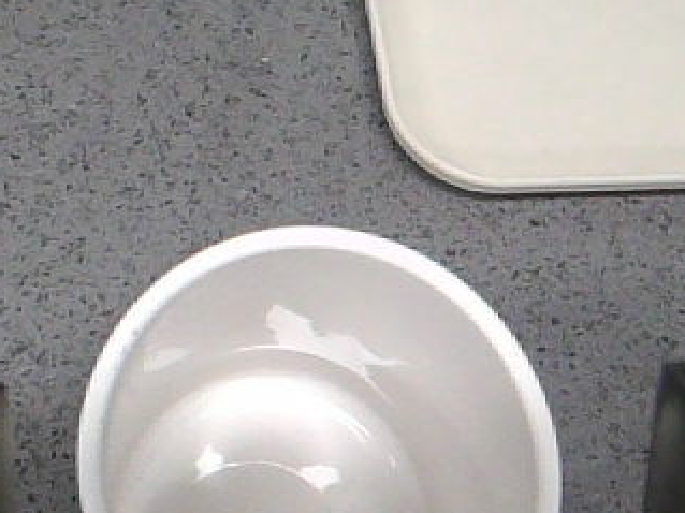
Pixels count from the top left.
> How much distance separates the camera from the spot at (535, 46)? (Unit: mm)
~370 mm.
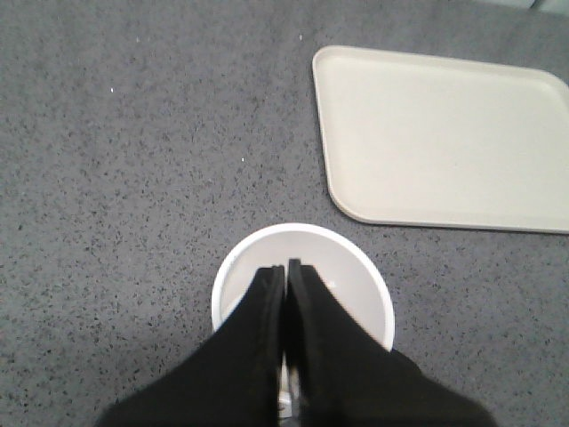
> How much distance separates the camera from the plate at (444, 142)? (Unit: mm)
~430 mm.
